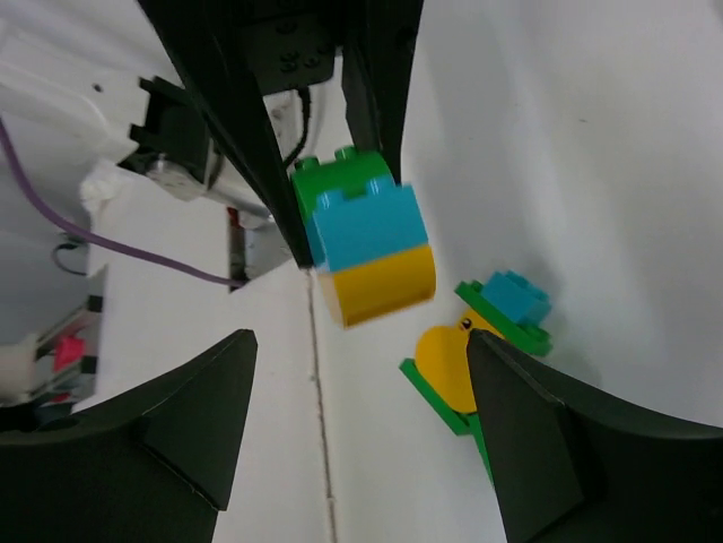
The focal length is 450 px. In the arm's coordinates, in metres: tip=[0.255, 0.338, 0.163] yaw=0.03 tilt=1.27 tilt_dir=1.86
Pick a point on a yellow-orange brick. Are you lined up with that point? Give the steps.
Yellow-orange brick: pixel (379, 283)
Spot straight below the gripper: (361, 341)
Offset right in the picture ≈ 0.016 m
Offset up in the picture ≈ 0.015 m
Picture right, in the arm's axes = (cos(yaw), sin(yaw)) = (cos(0.03), sin(0.03)) = (1.000, 0.030)
Picture up, in the arm's axes = (-sin(yaw), cos(yaw)) = (-0.030, 1.000)
Move = offset right × picture right + offset up × picture up = 0.016 × (1.000, 0.030) + 0.015 × (-0.030, 1.000) = (0.016, 0.015) m
Target = tip + move = (0.255, 0.338) + (0.016, 0.015) = (0.271, 0.353) m
Length of the move = √(0.016² + 0.015²) = 0.022 m
Lined up (within 0.02 m)? 0.022 ≥ 0.02, so no
